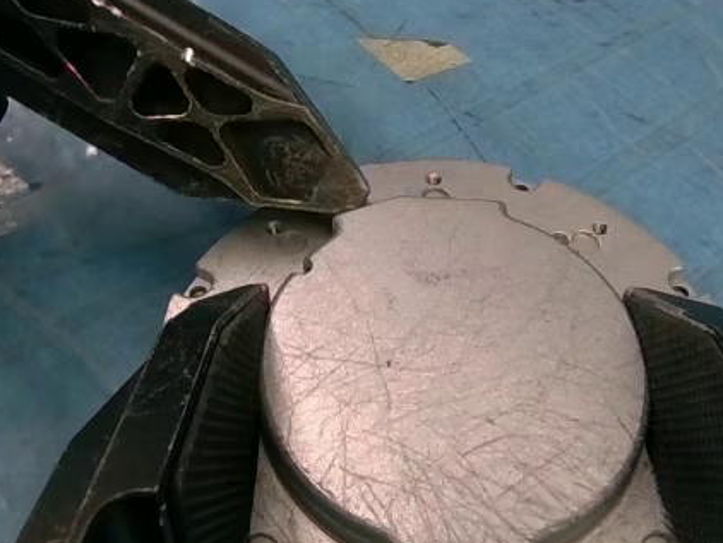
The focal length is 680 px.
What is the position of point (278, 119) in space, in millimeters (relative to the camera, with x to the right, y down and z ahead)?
(-13, -24, 107)

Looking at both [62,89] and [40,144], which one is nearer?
[62,89]

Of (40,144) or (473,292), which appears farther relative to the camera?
(40,144)

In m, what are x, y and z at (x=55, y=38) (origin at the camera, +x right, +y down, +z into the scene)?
(-0.047, -0.035, 0.101)

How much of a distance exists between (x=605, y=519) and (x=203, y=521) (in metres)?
0.049

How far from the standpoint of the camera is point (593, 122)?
194mm

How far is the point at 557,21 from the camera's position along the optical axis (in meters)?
0.225

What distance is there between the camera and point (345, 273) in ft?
0.342

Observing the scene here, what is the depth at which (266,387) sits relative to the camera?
9.2cm

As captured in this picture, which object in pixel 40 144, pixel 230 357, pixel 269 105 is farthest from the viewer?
pixel 40 144

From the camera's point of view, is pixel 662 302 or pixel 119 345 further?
pixel 119 345

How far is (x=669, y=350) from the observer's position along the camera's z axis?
0.293ft

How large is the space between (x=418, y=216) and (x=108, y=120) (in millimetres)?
52

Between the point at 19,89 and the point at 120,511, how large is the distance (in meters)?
0.077

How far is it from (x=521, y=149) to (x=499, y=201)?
0.258 feet

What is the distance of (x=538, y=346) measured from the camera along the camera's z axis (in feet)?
0.310

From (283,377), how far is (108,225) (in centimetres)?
9.4

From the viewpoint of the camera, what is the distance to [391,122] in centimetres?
19.2

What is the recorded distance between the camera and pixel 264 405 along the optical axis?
9.0 centimetres

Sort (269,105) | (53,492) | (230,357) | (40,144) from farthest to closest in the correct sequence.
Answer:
(40,144), (269,105), (230,357), (53,492)

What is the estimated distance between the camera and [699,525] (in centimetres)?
8.0

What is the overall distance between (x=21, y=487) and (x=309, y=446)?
74 mm

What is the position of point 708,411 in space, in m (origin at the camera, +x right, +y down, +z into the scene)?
(0.040, 0.016, 0.079)
